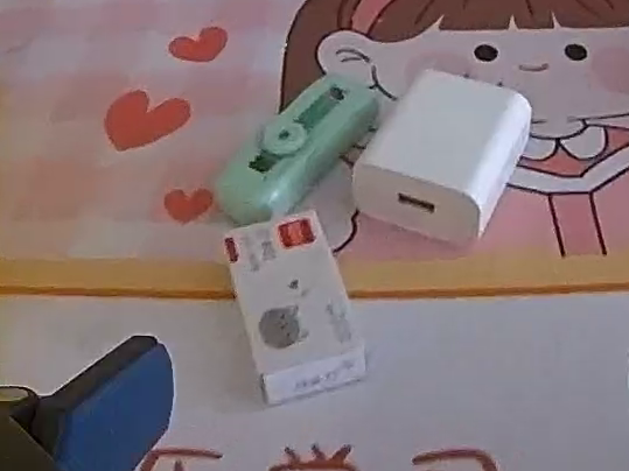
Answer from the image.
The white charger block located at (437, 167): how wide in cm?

4.4

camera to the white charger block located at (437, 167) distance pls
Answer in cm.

26.8

